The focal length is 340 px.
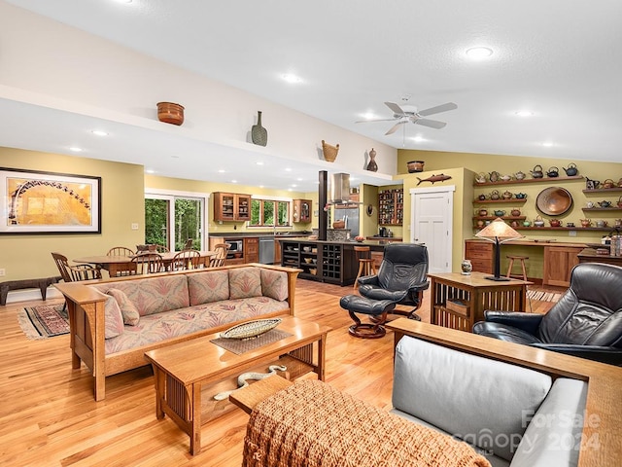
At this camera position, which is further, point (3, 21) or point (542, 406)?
point (3, 21)

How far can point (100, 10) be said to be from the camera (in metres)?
2.97

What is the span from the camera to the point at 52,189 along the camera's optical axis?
565 cm

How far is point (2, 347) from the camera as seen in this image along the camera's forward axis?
3363mm

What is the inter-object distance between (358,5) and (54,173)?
18.5ft

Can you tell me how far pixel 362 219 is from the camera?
9.53 m

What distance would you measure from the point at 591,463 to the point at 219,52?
4073 millimetres

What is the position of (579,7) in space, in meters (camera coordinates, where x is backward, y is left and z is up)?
(-2.02, -1.60, 1.34)

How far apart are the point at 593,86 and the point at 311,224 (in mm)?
9715

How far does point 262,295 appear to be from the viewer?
4094mm

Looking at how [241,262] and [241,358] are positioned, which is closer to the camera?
[241,358]

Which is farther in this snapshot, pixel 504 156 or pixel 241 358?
pixel 504 156

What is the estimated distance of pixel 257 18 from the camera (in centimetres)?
281

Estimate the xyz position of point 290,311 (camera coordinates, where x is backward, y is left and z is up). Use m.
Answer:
(-3.97, 0.24, -0.91)

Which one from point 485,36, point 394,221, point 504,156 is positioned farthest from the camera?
point 394,221

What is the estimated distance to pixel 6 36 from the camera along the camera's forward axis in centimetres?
307

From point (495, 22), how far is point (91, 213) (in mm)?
6486

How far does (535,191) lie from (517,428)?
7663mm

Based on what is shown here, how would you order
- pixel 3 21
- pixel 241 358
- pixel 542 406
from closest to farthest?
pixel 542 406, pixel 241 358, pixel 3 21

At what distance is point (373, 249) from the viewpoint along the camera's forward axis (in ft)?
22.7

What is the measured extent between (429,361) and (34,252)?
6.40 m

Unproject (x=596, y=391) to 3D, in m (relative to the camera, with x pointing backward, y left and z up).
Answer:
(-1.12, -0.94, -0.52)

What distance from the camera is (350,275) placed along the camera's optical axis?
711 centimetres
